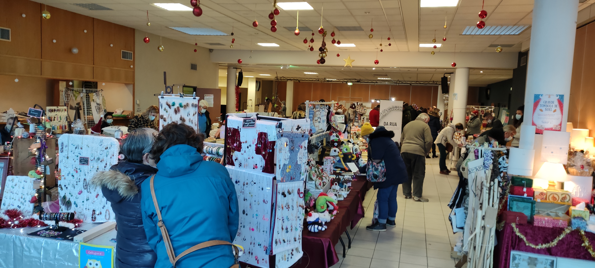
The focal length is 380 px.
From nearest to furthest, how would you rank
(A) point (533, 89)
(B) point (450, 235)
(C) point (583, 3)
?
(A) point (533, 89) < (B) point (450, 235) < (C) point (583, 3)

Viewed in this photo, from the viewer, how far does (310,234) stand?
10.3ft

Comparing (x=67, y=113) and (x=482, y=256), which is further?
(x=67, y=113)

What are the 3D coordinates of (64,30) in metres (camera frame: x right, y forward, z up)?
(-5.05, 8.32, 2.25)

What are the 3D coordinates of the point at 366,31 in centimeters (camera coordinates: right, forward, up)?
(162, 903, 241)

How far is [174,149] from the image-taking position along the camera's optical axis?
1.83 m

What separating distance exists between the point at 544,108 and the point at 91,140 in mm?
4010

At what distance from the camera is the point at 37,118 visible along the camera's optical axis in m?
3.38

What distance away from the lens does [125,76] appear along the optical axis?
9.97 m

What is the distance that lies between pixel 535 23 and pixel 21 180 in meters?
4.79

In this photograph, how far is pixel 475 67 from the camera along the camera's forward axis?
11969 millimetres

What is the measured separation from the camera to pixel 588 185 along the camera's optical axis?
330 cm

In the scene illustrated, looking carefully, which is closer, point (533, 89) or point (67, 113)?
point (533, 89)

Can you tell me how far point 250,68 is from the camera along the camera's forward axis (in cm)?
1702

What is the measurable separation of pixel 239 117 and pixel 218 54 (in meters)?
11.6

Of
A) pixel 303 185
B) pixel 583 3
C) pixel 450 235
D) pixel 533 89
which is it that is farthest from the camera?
pixel 583 3

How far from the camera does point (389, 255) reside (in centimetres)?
414

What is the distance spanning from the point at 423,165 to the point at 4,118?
7.26 m

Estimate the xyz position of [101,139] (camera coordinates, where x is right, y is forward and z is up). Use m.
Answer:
(-1.40, 2.75, -0.04)

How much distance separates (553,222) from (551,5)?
211 centimetres

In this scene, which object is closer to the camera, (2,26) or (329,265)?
(329,265)

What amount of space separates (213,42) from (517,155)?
34.0ft

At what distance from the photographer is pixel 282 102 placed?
18.5m
